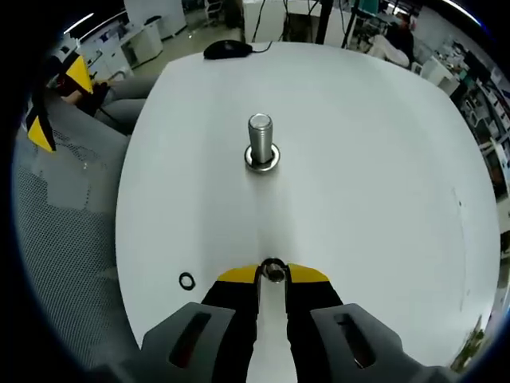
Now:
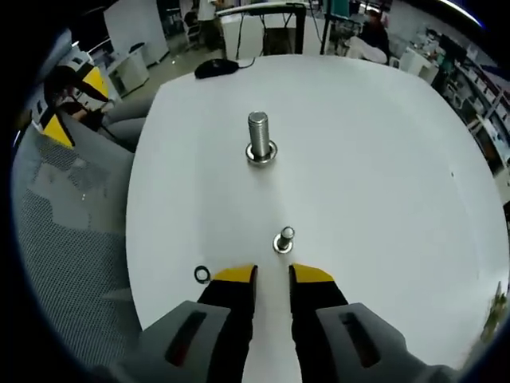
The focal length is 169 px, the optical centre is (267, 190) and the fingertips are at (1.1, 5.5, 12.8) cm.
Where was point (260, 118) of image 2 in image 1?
[263, 123]
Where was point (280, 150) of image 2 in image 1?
[282, 155]
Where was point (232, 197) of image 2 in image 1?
[225, 205]
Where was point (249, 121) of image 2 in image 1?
[250, 127]
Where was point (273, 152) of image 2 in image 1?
[275, 158]
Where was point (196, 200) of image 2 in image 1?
[187, 203]
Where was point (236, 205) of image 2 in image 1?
[229, 215]
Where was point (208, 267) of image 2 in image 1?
[193, 274]
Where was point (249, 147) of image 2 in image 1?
[249, 150]
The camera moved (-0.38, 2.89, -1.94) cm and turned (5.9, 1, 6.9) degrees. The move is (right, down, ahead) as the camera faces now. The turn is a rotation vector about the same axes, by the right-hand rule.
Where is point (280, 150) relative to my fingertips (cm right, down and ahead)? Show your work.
Same point in image 1: (282, 155)
Lens distortion: small
Corrected for the turn = (282, 155) rotated by (-5.9, -1, -6.9) degrees = (276, 171)
Shift in y = 171 - 150 = 21 px
Pixels from centre = 171 - 190 = -19 px
Depth = (focal length × move down - pixels from centre × move ahead) / shift = (169 × 2.89 - (-19) × (-1.94)) / 21 = (488.41 - 36.86) / 21 = 451.55 / 21 = 21.5 cm
Right of the camera = (x - centre x) × depth / focal length = (280 - 267) × 21.5 / 169 = 1.7 cm
Down from the camera = (y - centre y) × depth / focal length = (150 - 190) × 21.5 / 169 = -5.1 cm
Offset = (right, down, depth) - fingertips = (1.7, -5.1, 21.5) - (1.1, 5.5, 12.8) = (0.6, -10.6, 8.7) cm
Would the fingertips close on that exact spot? no
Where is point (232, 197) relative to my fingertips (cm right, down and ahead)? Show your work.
Same point in image 1: (225, 205)
Lens distortion: small
Corrected for the turn = (225, 205) rotated by (-5.9, -1, -6.9) degrees = (224, 228)
Shift in y = 228 - 197 = 31 px
Pixels from centre = 228 - 190 = 38 px
Depth = (focal length × move down - pixels from centre × move ahead) / shift = (169 × 2.89 - 38 × (-1.94)) / 31 = (488.41 - (-73.72)) / 31 = 562.13 / 31 = 18.1 cm
Right of the camera = (x - centre x) × depth / focal length = (232 - 267) × 18.1 / 169 = -3.7 cm
Down from the camera = (y - centre y) × depth / focal length = (197 - 190) × 18.1 / 169 = 0.7 cm
Offset = (right, down, depth) - fingertips = (-3.7, 0.7, 18.1) - (1.1, 5.5, 12.8) = (-4.8, -4.8, 5.3) cm
Would the fingertips close on that exact spot? no
